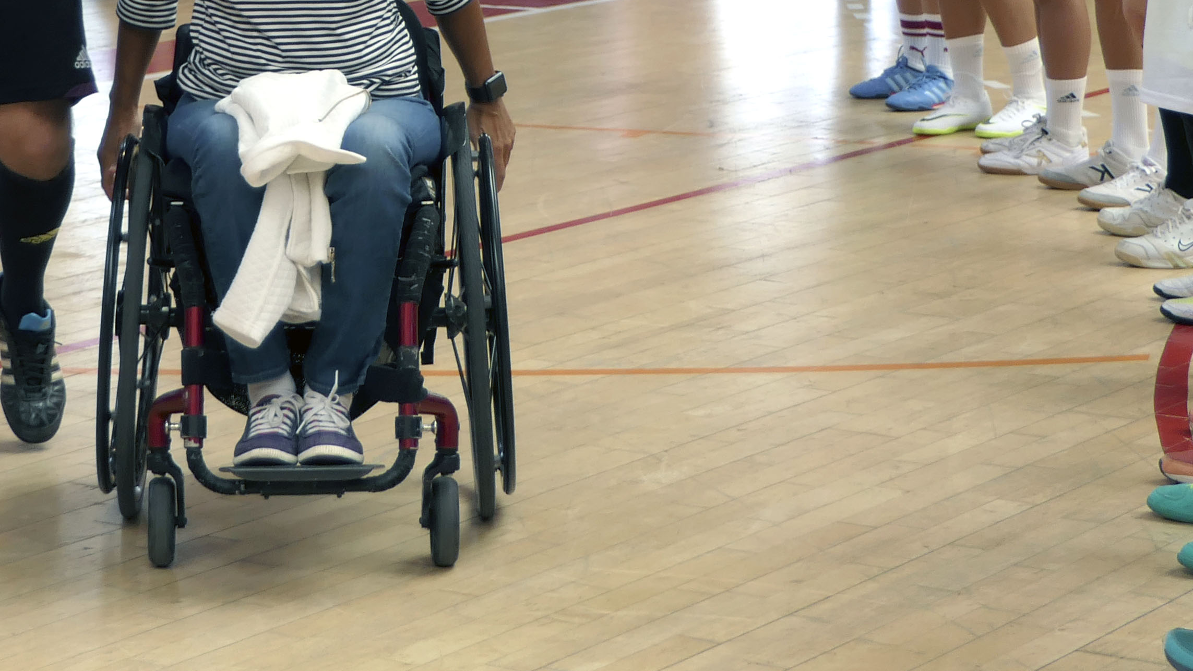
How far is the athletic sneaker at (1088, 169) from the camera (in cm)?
855.5
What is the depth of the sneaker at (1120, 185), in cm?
847.6
